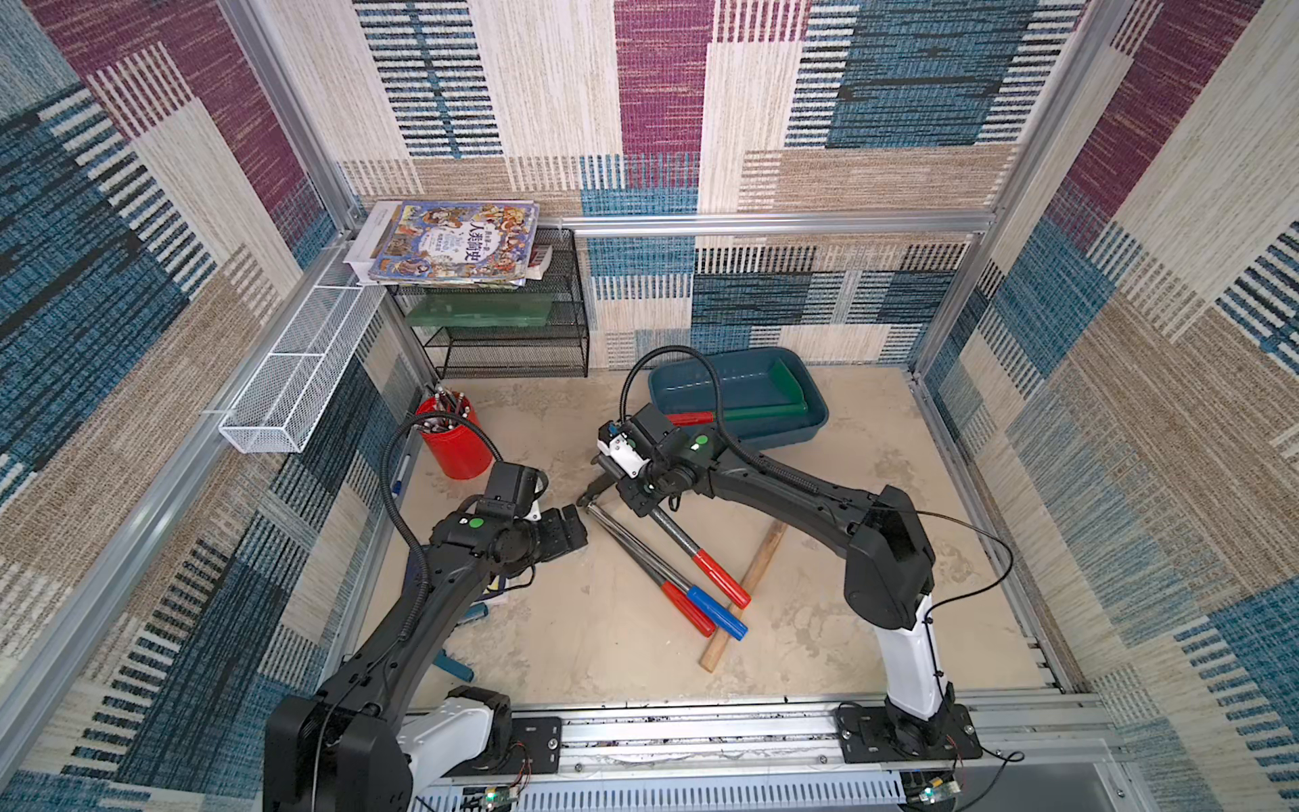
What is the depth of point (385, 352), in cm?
109.3
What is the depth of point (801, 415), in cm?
113.2
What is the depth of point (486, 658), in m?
0.83
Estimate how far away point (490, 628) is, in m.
0.86
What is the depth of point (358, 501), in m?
0.97
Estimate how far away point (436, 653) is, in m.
0.49
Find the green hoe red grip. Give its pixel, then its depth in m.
(791, 402), 1.145 m
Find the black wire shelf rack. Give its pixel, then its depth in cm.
(540, 325), 95.7 cm
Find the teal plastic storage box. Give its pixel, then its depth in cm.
(689, 384), 121.2 cm
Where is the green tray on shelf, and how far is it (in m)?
(440, 309), 1.005 m
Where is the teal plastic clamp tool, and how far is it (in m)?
(474, 610), 0.869 m
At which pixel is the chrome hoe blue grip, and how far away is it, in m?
(724, 618), 0.818 m
